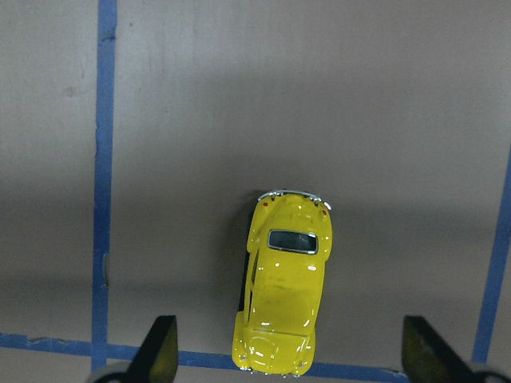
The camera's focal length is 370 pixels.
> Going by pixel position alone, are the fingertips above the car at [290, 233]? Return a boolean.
False
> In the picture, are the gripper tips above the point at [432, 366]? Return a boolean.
True
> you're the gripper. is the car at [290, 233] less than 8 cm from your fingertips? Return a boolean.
True
